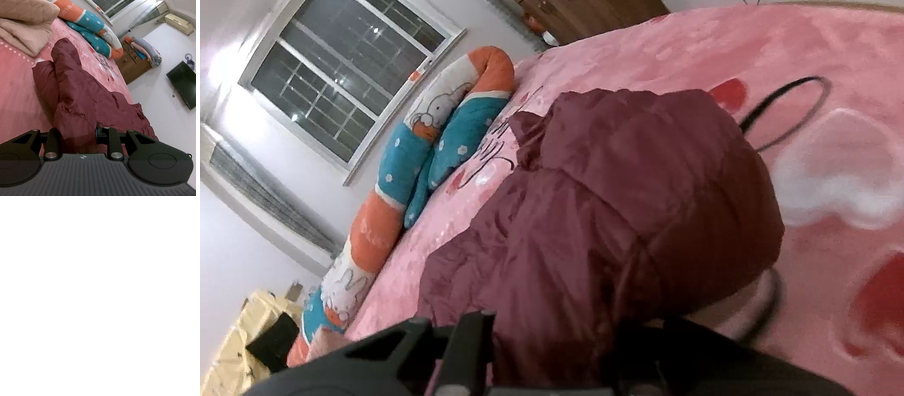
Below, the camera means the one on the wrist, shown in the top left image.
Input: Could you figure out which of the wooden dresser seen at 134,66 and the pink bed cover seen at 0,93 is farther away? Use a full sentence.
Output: Depth comparison of the wooden dresser seen at 134,66 and the pink bed cover seen at 0,93: the farther is the wooden dresser.
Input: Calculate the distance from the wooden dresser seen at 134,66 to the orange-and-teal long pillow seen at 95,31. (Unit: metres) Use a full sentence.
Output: The real-world distance between the wooden dresser seen at 134,66 and the orange-and-teal long pillow seen at 95,31 is approximately 1.03 metres.
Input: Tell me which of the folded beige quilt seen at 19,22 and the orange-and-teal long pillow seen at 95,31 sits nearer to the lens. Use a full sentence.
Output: Of the two, the folded beige quilt seen at 19,22 and the orange-and-teal long pillow seen at 95,31, the one nearest the camera is the folded beige quilt.
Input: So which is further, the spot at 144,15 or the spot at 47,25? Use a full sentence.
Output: Of the spot at 144,15 and the spot at 47,25, the one sitting further away is the spot at 144,15.
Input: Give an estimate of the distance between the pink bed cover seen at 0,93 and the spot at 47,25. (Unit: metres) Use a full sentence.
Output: The real-world distance between the pink bed cover seen at 0,93 and the spot at 47,25 is approximately 0.28 metres.
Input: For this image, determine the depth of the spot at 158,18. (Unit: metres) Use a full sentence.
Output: The range from the camera to the spot at 158,18 is 1.72 metres.
